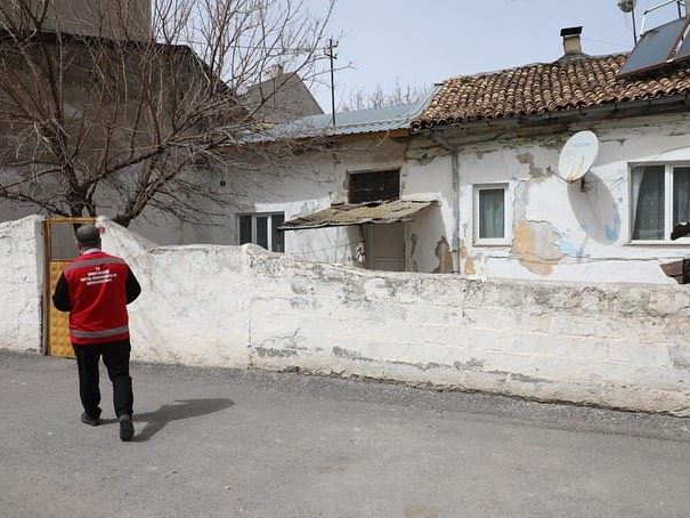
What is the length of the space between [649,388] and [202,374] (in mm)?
4309

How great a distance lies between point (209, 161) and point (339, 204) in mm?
2805

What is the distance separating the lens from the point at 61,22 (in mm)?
9693

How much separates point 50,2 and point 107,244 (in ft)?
14.6

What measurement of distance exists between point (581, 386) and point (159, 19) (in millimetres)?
8116

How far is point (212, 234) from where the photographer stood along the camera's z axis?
12868mm

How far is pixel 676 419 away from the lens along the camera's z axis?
4471 millimetres

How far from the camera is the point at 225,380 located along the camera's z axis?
19.2 feet

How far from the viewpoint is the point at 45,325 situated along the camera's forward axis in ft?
23.4

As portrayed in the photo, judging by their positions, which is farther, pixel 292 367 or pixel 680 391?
pixel 292 367

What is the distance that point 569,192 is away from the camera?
356 inches

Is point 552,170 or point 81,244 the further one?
point 552,170

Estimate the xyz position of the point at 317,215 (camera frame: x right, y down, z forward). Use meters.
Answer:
(-0.49, -0.80, 10.19)

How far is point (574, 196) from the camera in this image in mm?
9007

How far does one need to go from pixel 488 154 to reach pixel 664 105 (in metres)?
2.70

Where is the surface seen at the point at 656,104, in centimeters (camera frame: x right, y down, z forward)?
(458, -228, 820)

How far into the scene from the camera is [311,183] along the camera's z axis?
38.0 ft

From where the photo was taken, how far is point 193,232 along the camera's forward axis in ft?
43.2

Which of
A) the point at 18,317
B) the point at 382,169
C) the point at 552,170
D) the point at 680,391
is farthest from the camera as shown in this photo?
the point at 382,169

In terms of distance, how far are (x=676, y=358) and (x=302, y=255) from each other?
27.6 ft

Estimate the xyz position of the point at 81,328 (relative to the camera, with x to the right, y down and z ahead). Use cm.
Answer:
(-203, 53, 436)

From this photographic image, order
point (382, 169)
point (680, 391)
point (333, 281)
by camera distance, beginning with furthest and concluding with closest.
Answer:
1. point (382, 169)
2. point (333, 281)
3. point (680, 391)

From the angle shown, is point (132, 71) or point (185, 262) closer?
point (185, 262)
